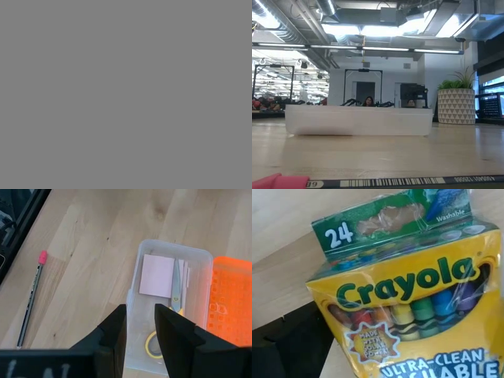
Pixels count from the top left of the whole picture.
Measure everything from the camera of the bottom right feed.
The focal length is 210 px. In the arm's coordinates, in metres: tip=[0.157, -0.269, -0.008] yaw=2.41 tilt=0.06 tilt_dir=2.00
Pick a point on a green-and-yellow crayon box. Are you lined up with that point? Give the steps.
Green-and-yellow crayon box: at (411, 309)
Where the gripper would land: (412, 301)
Error right in the image ≈ -0.004 m
Error up in the image ≈ 0.014 m, ignoring height (the point only appears below the landing spot because of the viewpoint)
Image right, in the arm's axes = (cos(yaw), sin(yaw)) = (cos(2.41), sin(2.41)) = (-0.744, 0.668)
Image up, in the arm's axes = (-sin(yaw), cos(yaw)) = (-0.668, -0.744)
Move = error right * image right + error up * image up = -0.004 * (-0.744, 0.668) + 0.014 * (-0.668, -0.744) = (-0.006, -0.013) m
New position = tip + move = (0.157, -0.269) + (-0.006, -0.013) = (0.151, -0.282) m
Distance to move = sqrt((-0.006)^2 + (-0.013)^2) = 0.014 m
Lined up (within 0.02 m)? 0.014 < 0.02, so yes
